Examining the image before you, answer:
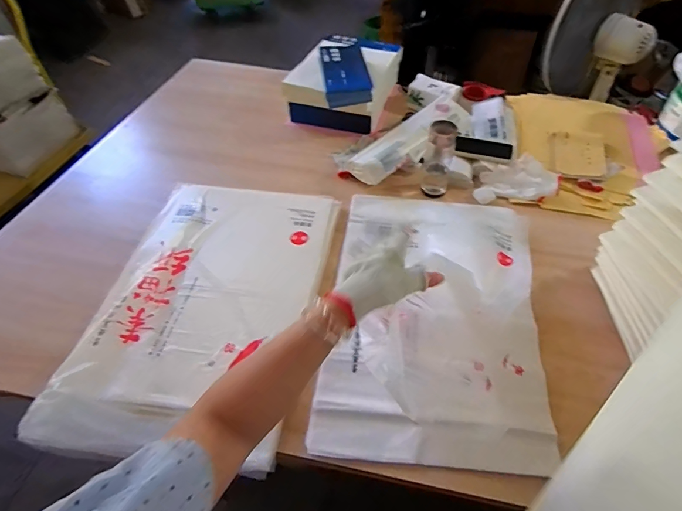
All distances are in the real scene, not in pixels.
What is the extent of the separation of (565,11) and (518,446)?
1226 millimetres

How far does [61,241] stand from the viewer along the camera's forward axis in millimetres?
964

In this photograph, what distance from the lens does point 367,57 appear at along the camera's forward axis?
3.791 ft

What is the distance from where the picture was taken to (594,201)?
95.8 centimetres

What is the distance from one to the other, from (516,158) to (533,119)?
0.903 ft

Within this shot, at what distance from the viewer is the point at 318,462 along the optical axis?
612 mm

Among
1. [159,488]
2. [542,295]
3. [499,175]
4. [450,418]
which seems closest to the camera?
[159,488]

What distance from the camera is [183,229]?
2.925 feet

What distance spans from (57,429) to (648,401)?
2.581 feet

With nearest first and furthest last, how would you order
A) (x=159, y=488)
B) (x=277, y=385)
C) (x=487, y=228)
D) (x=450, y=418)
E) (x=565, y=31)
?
(x=159, y=488), (x=277, y=385), (x=450, y=418), (x=487, y=228), (x=565, y=31)

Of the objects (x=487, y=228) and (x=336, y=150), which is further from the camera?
(x=336, y=150)

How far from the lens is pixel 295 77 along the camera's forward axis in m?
1.145

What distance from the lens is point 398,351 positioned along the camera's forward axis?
54.2cm

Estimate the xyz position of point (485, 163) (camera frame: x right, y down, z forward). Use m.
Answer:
(0.385, -0.246, 1.000)

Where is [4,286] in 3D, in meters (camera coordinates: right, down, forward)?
(-0.690, 0.064, 0.887)

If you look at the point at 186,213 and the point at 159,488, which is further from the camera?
the point at 186,213

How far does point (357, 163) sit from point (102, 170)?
655 mm

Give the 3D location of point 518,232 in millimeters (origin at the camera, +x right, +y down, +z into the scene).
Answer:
(415, -54, 869)

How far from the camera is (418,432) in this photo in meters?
0.613

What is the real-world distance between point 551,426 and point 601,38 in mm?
1212

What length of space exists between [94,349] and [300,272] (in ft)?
1.218

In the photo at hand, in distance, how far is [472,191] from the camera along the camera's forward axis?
0.972 metres

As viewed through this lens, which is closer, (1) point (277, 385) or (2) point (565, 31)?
(1) point (277, 385)
